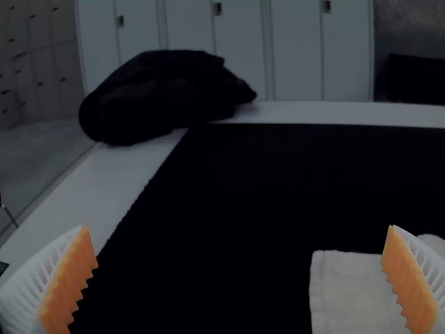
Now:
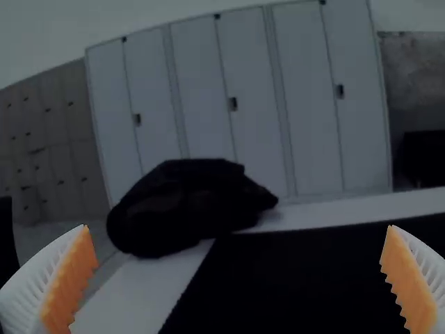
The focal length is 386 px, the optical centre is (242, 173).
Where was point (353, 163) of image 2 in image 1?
[334, 76]
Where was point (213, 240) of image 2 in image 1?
[187, 129]
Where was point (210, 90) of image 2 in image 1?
out of view
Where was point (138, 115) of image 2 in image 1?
[121, 16]
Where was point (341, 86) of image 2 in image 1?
[328, 2]
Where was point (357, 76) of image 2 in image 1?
out of view
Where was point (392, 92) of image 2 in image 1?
[380, 14]
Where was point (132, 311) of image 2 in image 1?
[98, 199]
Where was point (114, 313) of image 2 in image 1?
[79, 202]
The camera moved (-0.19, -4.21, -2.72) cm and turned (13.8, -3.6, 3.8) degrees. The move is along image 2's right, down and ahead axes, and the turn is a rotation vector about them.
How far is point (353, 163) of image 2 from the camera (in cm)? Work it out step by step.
Same point in image 1: (334, 76)
Lens distortion: too large to triangulate
Depth ≈ 345.1 cm
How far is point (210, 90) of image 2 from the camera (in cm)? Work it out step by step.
Same point in image 1: out of view, so can't triangulate
Depth ≈ 350.1 cm
